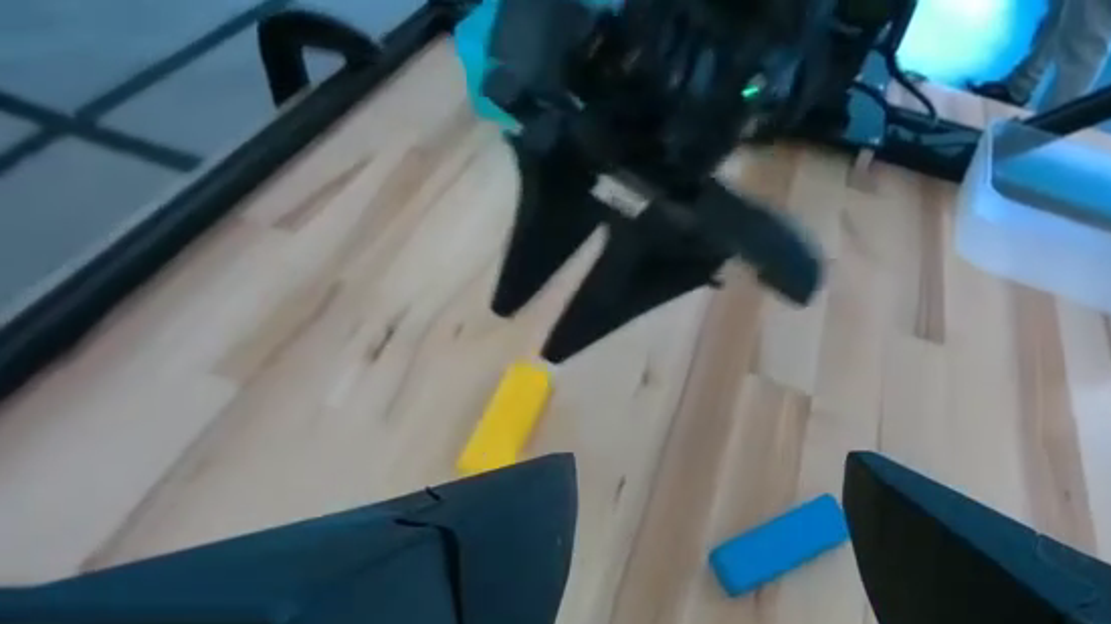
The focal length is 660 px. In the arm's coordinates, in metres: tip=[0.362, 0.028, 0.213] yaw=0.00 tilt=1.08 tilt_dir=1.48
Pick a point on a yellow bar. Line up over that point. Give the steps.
Yellow bar: at (503, 417)
Going straight down, the gripper lands: below the image
Offset right in the image ~ -0.057 m
Offset up in the image ~ 0.156 m
Image right, in the arm's axes = (cos(yaw), sin(yaw)) = (cos(0.00), sin(0.00)) = (1.000, 0.000)
Image up, in the arm's axes = (-sin(yaw), cos(yaw)) = (0.000, 1.000)
Move = offset right * image right + offset up * image up = -0.057 * (1.000, 0.000) + 0.156 * (0.000, 1.000) = (-0.057, 0.156) m
Target = tip + move = (0.362, 0.028) + (-0.057, 0.156) = (0.305, 0.184) m
Distance to move = sqrt((-0.057)**2 + 0.156**2) = 0.166 m
Lined up before moving (within 0.02 m)? 0.166 >= 0.02, so no
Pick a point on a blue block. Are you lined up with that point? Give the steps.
Blue block: at (780, 546)
Going straight down, the gripper lands: below the image
Offset right in the image ~ 0.090 m
Offset up in the image ~ 0.095 m
Image right, in the arm's axes = (cos(yaw), sin(yaw)) = (cos(0.00), sin(0.00)) = (1.000, 0.000)
Image up, in the arm's axes = (-sin(yaw), cos(yaw)) = (0.000, 1.000)
Move = offset right * image right + offset up * image up = 0.090 * (1.000, 0.000) + 0.095 * (0.000, 1.000) = (0.090, 0.095) m
Target = tip + move = (0.362, 0.028) + (0.090, 0.095) = (0.452, 0.123) m
Distance to move = sqrt(0.090**2 + 0.095**2) = 0.131 m
Lined up (within 0.02 m)? 0.131 >= 0.02, so no
